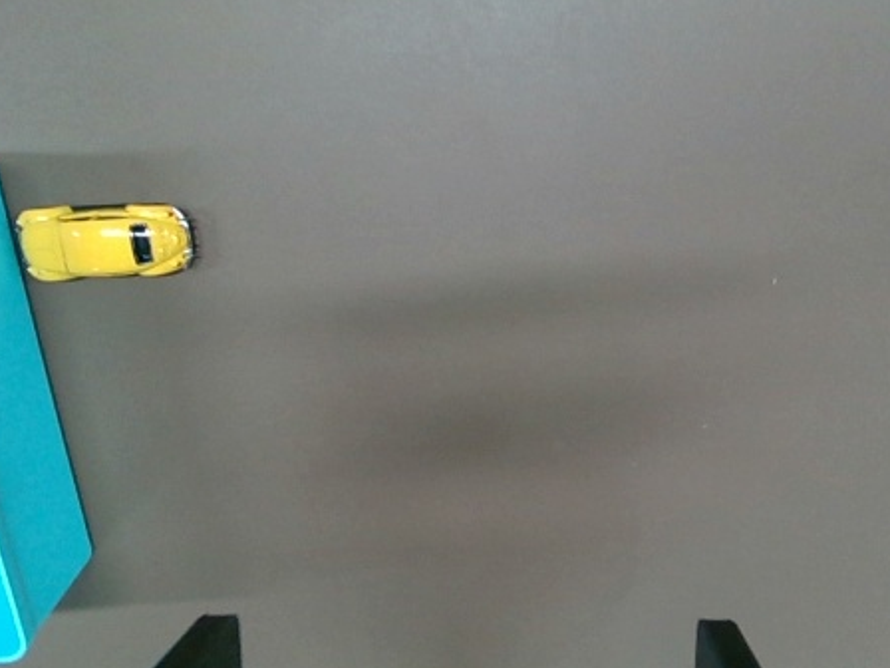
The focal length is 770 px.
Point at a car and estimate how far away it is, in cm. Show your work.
Position in the image: (108, 243)
Edges: (21, 246), (194, 236)
Size in pixels = √((194 − 21)² + (246 − 236)²) = 173 px
Real size ≈ 11.1 cm
Distance = focal length × real size / size in pixels = 770 × 11.1 / 173 = 49.4 cm
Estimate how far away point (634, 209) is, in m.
0.511
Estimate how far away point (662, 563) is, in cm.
59.1
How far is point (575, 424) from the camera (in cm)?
55.6
